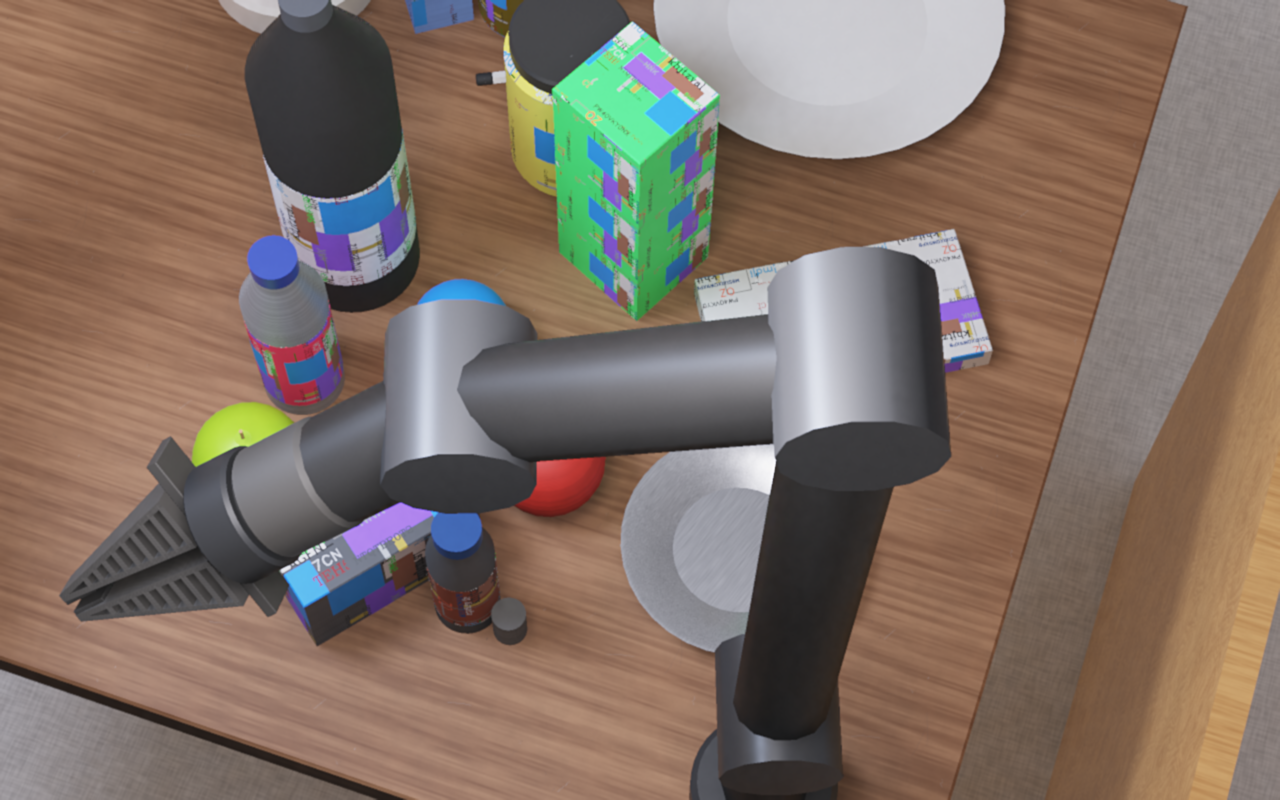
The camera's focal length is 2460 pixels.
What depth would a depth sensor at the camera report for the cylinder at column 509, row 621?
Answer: approximately 1.53 m
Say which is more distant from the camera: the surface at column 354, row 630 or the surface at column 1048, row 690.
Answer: the surface at column 1048, row 690
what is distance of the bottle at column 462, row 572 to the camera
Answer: approximately 1.47 m
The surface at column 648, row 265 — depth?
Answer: approximately 1.60 m
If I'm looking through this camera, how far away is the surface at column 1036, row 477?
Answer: approximately 1.61 m
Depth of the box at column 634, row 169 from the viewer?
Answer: approximately 1.48 m
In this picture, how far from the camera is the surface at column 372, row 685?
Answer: approximately 1.55 m
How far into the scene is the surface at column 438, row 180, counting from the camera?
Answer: approximately 1.70 m
